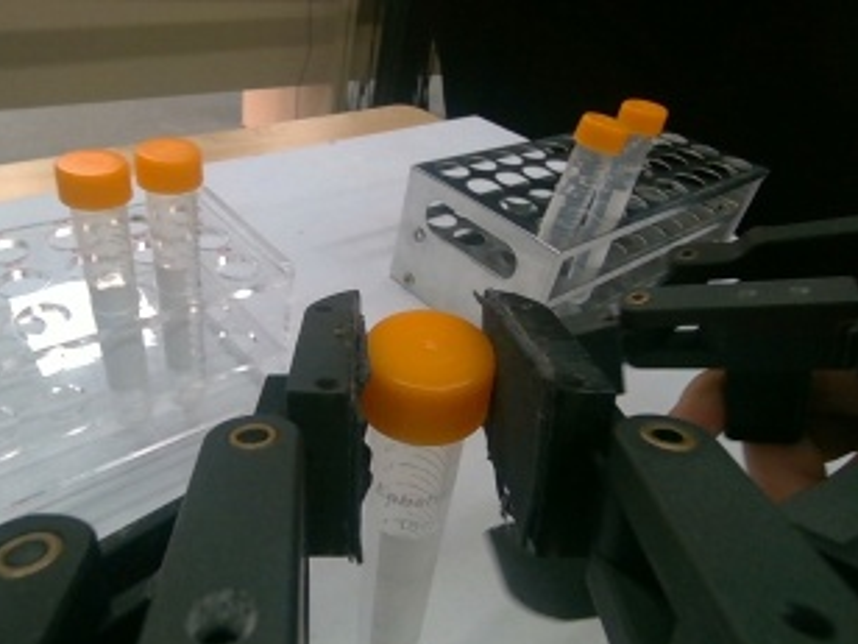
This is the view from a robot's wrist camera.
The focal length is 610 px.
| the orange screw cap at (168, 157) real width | 20 mm |
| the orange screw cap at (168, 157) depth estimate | 188 mm |
